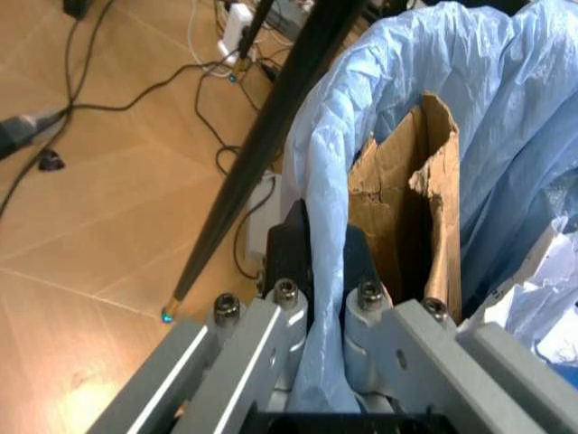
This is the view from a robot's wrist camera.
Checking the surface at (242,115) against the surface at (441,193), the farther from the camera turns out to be the surface at (242,115).
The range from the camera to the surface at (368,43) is thirteen centimetres.
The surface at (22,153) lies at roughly seventy-two centimetres from the camera.
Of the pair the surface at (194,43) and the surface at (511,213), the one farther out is the surface at (194,43).
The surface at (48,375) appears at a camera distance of fifty-nine centimetres.
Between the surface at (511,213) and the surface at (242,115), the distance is one hundred six centimetres.
